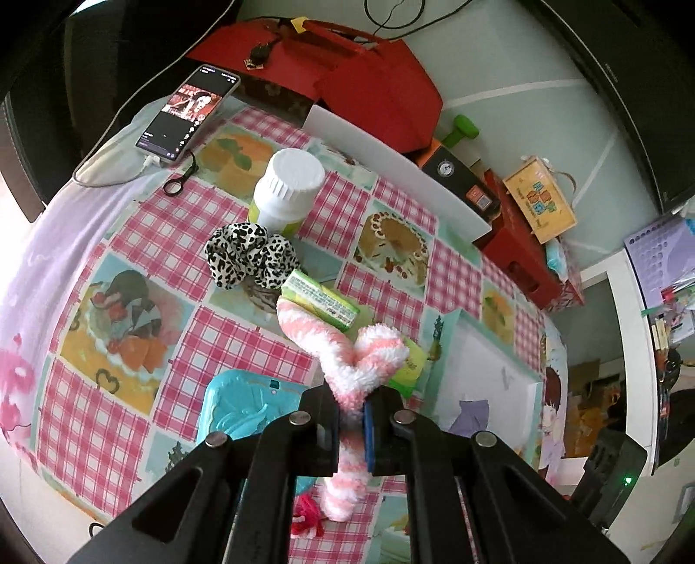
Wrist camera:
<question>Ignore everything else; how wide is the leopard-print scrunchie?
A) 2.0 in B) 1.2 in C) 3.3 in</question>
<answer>A</answer>
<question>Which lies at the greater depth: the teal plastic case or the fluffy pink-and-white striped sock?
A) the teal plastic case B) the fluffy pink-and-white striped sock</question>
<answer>A</answer>
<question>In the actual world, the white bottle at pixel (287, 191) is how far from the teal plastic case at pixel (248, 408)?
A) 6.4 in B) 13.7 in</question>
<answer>A</answer>
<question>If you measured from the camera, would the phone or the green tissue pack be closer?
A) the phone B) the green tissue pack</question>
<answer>B</answer>
